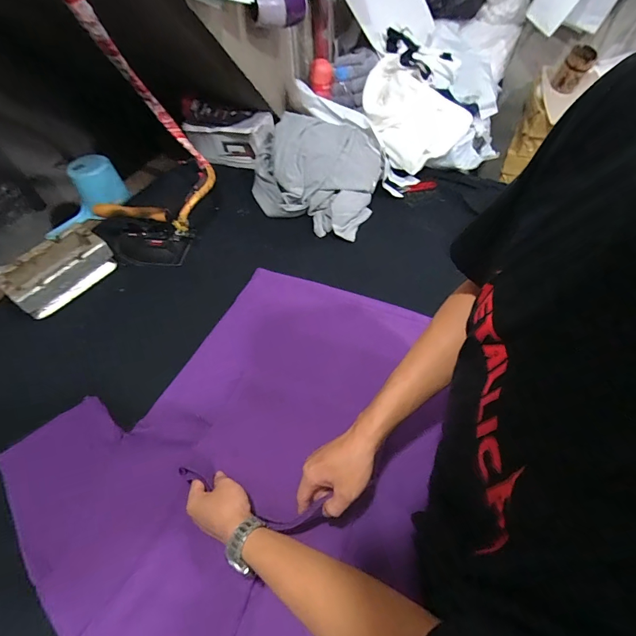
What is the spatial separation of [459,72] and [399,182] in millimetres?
377

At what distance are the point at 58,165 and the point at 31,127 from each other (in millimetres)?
136

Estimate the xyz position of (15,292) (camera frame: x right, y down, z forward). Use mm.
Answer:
(-626, -52, 781)

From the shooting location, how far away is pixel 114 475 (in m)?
0.610

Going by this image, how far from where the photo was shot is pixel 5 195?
45.88 inches

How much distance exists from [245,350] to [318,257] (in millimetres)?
327

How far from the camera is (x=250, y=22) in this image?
0.781 m

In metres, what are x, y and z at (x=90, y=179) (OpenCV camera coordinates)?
(-0.619, -0.378, 1.027)

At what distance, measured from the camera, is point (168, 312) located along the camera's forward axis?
0.906 metres

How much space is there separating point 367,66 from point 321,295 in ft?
2.319

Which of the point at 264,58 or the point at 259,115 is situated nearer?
the point at 264,58

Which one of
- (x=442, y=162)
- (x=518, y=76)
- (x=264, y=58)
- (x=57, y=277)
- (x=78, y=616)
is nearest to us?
(x=78, y=616)

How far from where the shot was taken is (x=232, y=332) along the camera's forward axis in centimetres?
74.0

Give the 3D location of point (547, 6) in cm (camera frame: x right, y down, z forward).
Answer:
(66.7, -90.7, 109.8)

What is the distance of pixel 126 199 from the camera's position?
1.111 m

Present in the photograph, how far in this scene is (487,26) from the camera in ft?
4.101

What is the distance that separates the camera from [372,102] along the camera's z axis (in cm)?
102.3

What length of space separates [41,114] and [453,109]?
3.803 feet

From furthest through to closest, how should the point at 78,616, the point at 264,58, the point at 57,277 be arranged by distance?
the point at 264,58 > the point at 57,277 > the point at 78,616

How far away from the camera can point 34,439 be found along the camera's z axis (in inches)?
26.13

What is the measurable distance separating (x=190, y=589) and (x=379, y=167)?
98.0cm

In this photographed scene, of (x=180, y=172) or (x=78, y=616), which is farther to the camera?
(x=180, y=172)
